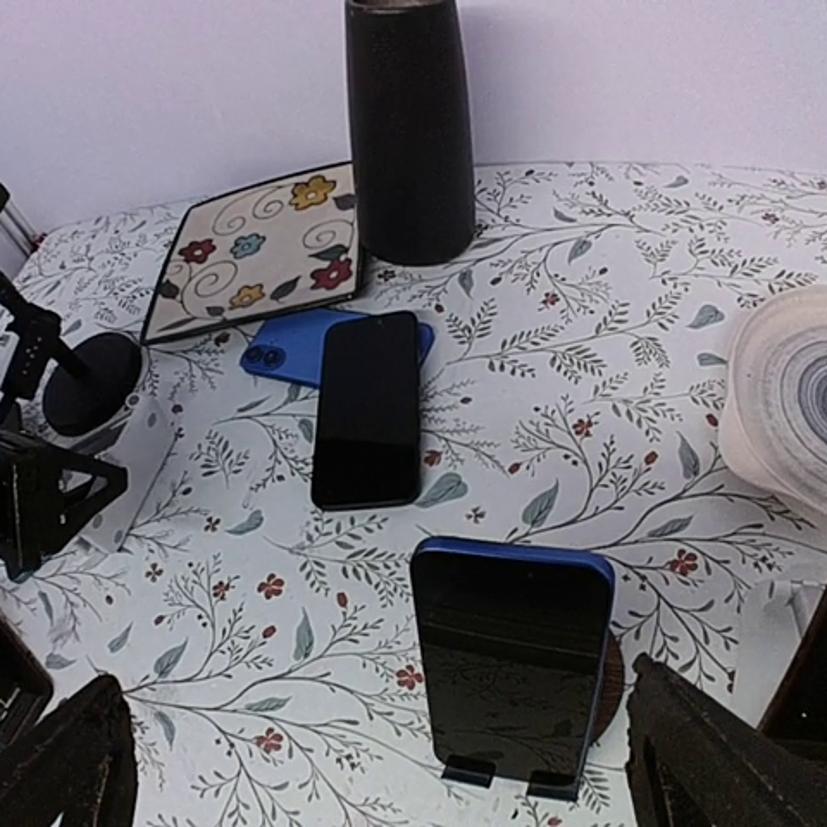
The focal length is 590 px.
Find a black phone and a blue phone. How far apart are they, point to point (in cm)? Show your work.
Black phone: pixel (367, 405), depth ≈ 39.1 cm
Blue phone: pixel (514, 619), depth ≈ 19.1 cm
Gap across the image ≈ 9.2 cm
Depth gap = 39.1 − 19.1 = 20.0 cm
Distance = √(gap across the image² + depth gap²) = √(9.2² + 20.0²) = 22.0 cm
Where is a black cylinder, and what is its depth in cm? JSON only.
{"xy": [407, 68], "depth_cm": 32.8}
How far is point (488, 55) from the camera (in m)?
0.439
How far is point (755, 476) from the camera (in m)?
0.273
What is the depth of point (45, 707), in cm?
33.5
